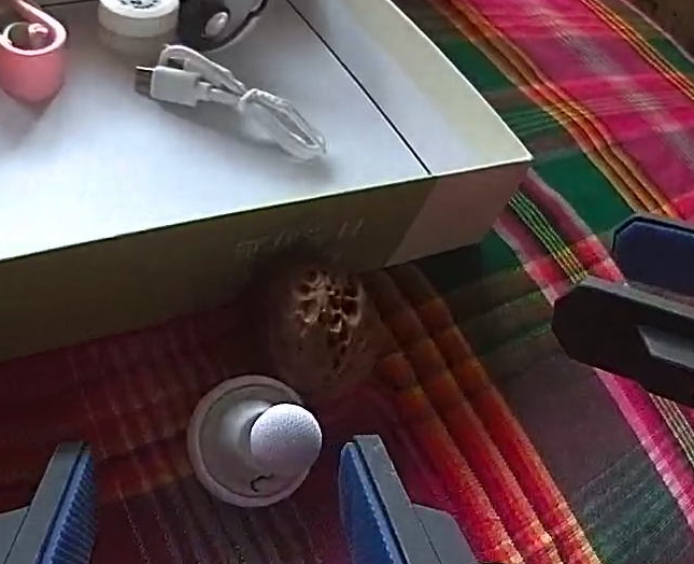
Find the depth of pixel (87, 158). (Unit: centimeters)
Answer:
Looks like 17.1cm.
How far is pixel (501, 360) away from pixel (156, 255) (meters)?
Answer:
It comes to 0.097m.
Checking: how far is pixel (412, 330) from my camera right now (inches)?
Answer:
Around 6.7in.
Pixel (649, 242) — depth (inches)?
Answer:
About 6.3in.
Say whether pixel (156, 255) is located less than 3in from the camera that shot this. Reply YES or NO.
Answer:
NO
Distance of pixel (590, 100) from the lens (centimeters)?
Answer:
Maybe 28.8cm.
